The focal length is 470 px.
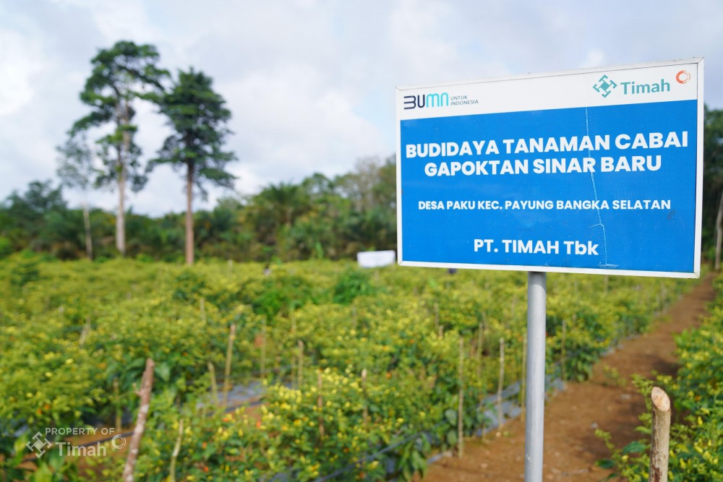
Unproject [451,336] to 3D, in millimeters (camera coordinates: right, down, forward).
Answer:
(850, 901, 4449)

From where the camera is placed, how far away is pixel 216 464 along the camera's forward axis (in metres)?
2.50

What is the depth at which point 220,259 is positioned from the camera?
23531 mm

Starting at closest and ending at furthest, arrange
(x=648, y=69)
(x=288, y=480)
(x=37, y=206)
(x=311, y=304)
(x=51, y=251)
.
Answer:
(x=648, y=69) → (x=288, y=480) → (x=311, y=304) → (x=51, y=251) → (x=37, y=206)

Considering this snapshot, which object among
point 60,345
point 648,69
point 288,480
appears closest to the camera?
point 648,69

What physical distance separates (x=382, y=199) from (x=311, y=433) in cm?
3107

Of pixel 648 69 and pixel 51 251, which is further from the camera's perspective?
pixel 51 251

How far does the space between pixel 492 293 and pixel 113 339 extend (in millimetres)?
5469

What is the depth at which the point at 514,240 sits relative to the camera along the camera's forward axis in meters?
1.46

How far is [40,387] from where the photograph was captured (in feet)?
10.0

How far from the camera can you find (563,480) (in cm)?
375

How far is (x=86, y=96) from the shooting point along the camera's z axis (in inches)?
874

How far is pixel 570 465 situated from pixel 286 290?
5.43 m

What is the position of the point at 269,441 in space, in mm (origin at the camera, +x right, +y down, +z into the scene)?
(-519, 1132, 2654)

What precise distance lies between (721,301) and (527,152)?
9.34 metres

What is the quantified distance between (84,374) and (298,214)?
71.4ft

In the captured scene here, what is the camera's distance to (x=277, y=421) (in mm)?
2729

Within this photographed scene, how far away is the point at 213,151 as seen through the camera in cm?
2234

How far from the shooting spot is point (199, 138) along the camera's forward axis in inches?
870

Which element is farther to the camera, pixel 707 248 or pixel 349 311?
pixel 707 248

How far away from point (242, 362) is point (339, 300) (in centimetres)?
297

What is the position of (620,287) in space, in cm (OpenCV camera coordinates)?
(567, 103, 1030)

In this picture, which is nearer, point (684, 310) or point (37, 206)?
point (684, 310)
